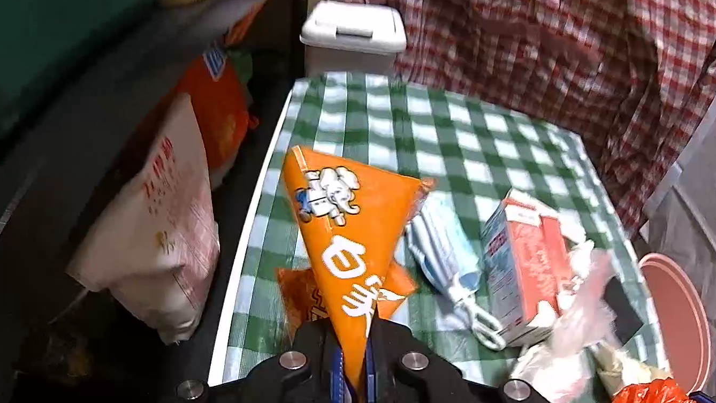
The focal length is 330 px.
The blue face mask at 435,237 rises 3 cm from the table.
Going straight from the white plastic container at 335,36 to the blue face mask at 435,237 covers 43 cm.
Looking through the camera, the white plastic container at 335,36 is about 52 cm away.
